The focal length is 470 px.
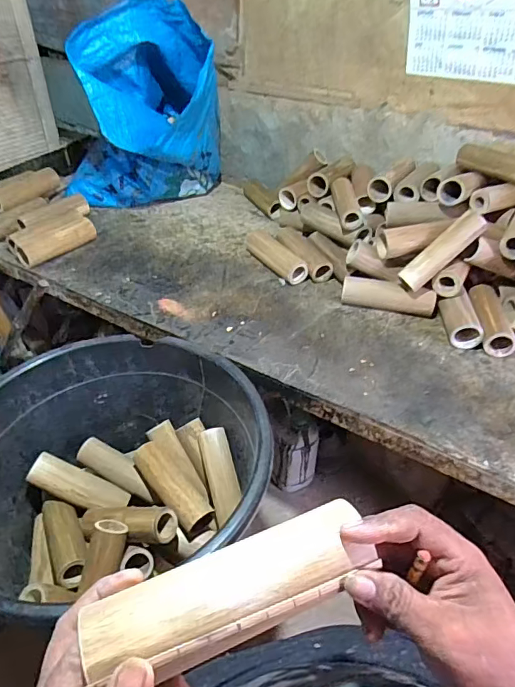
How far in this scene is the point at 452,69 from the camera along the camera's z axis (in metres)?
1.029

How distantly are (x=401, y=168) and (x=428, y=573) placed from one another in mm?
964

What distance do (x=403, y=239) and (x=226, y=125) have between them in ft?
2.415

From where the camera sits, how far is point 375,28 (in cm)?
107.6

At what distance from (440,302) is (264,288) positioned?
36.4 cm

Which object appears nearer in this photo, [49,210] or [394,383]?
[394,383]

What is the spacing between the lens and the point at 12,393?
79.6 centimetres

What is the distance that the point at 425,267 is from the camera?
2.952ft

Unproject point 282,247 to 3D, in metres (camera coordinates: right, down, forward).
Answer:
(0.057, -0.214, 1.042)

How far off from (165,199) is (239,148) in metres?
0.283

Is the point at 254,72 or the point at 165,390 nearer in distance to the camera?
the point at 165,390

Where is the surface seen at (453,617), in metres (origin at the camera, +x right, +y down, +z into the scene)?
(0.110, 0.153, 0.260)

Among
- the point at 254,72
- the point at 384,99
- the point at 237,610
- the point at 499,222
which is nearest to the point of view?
the point at 237,610

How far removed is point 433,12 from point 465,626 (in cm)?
114.3

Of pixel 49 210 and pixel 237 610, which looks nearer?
pixel 237 610

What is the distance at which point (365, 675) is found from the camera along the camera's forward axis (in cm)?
31.6

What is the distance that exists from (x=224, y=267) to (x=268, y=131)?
1.642 feet

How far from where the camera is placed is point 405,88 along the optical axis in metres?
1.120

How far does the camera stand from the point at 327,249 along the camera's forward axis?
105.7 centimetres

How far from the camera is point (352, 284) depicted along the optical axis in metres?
0.944

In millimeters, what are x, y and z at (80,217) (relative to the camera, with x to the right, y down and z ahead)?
(-436, -310, 1147)

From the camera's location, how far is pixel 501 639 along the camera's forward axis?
0.841 feet

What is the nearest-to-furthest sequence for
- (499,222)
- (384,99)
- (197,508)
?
(197,508)
(499,222)
(384,99)
